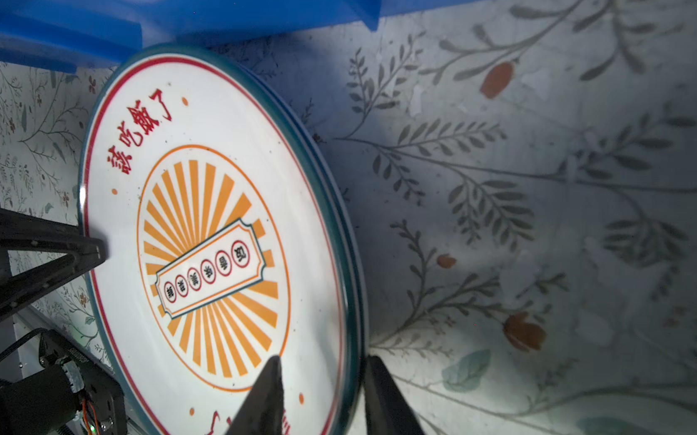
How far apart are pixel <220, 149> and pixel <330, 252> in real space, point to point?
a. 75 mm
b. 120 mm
a. 75 mm

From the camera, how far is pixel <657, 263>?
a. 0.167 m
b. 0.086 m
b. 0.086 m

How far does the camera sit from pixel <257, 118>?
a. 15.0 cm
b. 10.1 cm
b. 10.1 cm

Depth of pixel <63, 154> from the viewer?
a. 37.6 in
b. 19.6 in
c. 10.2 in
c. 10.2 in

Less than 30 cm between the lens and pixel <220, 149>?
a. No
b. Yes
b. Yes

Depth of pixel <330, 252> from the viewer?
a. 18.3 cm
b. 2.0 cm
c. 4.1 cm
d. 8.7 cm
d. 8.7 cm

